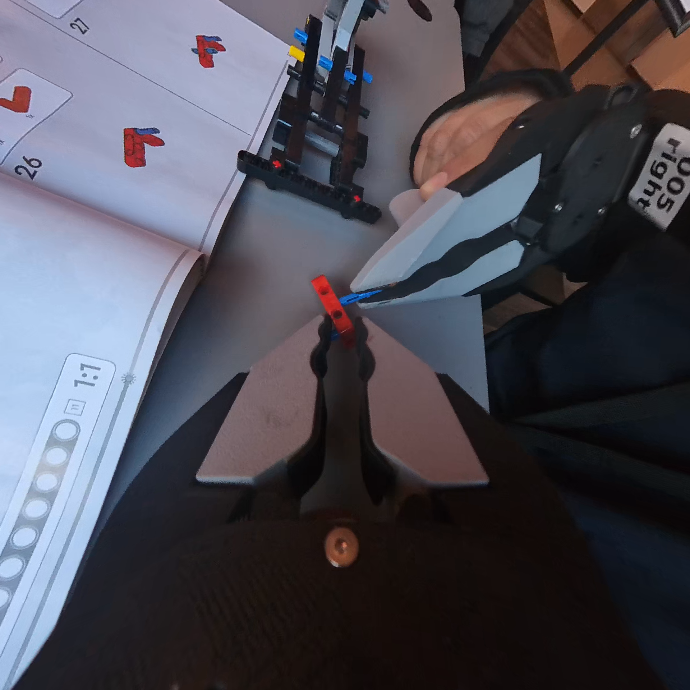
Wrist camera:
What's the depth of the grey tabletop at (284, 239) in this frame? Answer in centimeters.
16.7 centimeters
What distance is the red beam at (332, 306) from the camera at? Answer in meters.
0.151 meters
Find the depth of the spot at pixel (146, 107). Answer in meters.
0.149 meters
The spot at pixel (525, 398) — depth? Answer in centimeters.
27.1 centimeters
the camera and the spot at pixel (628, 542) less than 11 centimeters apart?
no
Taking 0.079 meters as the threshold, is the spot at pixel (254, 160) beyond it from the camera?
yes
